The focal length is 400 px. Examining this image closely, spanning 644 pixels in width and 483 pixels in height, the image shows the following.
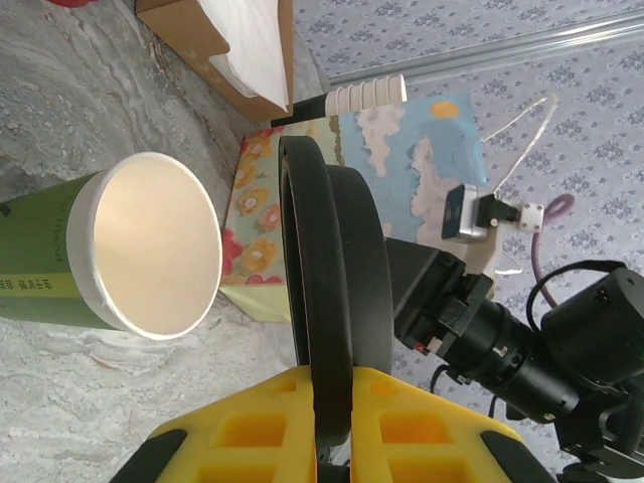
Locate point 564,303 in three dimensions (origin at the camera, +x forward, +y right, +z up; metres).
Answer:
(0.262, 0.159, -0.041)

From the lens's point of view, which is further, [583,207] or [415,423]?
[583,207]

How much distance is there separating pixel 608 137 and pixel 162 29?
83.4 centimetres

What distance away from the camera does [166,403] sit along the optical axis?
0.329 metres

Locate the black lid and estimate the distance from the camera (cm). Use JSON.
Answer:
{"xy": [332, 282], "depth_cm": 7.8}

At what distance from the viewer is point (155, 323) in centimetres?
18.3

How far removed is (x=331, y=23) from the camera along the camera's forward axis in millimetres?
750

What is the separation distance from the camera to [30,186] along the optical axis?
23.6 centimetres

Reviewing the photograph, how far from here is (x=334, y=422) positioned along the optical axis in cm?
8.2

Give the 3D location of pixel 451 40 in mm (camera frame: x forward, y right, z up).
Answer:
(821, 261, 422)

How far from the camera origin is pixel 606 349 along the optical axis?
234mm

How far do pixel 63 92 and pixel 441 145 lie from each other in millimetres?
312

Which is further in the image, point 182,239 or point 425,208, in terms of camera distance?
point 425,208

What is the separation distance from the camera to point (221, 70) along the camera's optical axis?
397mm

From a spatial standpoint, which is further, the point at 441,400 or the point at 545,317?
the point at 545,317

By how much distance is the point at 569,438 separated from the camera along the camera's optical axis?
0.921ft

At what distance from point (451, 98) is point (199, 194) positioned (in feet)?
1.042

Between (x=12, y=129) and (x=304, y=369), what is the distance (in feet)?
0.810
